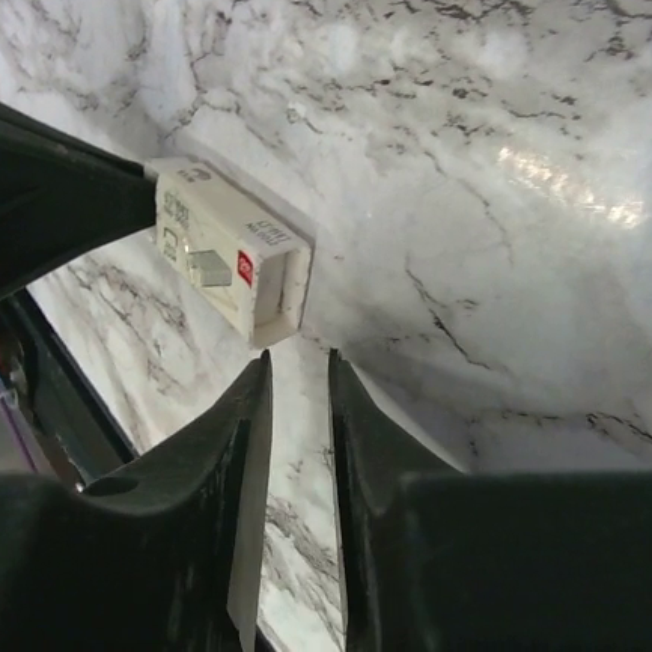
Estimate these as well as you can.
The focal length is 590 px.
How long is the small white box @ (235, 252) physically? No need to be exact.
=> 7 cm
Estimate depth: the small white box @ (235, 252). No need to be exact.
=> 16 cm
